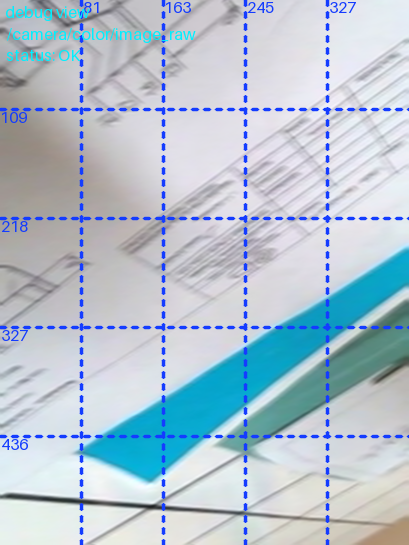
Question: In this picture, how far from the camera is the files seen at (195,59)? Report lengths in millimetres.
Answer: 103 mm

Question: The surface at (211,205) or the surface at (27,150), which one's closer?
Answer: the surface at (27,150)

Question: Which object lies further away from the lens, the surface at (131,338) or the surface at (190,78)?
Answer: the surface at (131,338)

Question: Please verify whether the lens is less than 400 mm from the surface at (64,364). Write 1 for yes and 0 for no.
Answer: 1

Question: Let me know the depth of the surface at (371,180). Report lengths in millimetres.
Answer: 148 mm

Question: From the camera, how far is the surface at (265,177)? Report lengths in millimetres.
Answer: 133 mm

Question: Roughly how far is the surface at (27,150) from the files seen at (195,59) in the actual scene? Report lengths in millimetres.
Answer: 30 mm

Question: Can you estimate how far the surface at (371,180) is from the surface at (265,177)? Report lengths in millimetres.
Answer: 30 mm

